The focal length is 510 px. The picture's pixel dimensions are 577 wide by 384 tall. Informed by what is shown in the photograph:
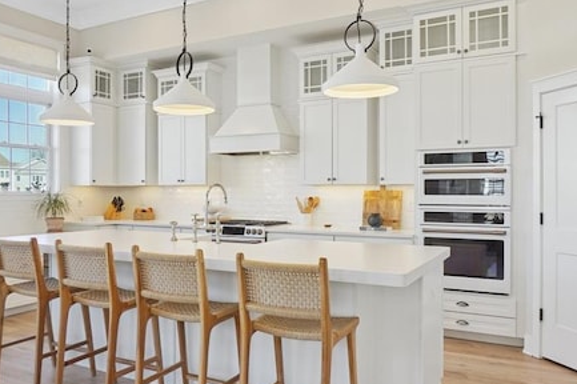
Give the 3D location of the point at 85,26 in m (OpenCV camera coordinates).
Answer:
(-2.61, -2.13, 6.50)

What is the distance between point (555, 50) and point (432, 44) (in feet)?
3.43

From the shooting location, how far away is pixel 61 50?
20.7 feet

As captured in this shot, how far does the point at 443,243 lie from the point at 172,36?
12.3ft

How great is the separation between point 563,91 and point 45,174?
5.64m

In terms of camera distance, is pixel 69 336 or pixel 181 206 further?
pixel 181 206

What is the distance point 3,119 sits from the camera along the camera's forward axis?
578 cm

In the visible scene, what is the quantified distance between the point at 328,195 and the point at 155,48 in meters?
2.67

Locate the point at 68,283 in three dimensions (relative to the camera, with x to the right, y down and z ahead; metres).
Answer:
(-1.31, 0.54, 2.98)

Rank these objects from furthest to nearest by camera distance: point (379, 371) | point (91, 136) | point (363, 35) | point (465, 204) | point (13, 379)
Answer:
point (91, 136)
point (363, 35)
point (465, 204)
point (13, 379)
point (379, 371)

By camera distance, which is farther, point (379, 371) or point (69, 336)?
point (69, 336)

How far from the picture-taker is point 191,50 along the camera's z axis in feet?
19.8

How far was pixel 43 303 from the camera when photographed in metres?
3.19

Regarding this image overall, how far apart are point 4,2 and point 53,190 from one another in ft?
7.30

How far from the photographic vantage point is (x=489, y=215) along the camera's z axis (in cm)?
446

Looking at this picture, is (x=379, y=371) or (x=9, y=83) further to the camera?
(x=9, y=83)

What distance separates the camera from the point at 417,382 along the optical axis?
280 cm

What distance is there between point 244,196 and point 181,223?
2.93ft

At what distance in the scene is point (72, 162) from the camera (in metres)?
6.44

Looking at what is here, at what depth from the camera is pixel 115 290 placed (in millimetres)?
2839

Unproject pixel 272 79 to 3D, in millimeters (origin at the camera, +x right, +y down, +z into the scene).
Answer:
(-184, -1259, 5745)

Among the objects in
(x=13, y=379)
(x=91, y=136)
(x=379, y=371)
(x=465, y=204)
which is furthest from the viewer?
(x=91, y=136)

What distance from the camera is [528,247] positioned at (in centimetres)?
433
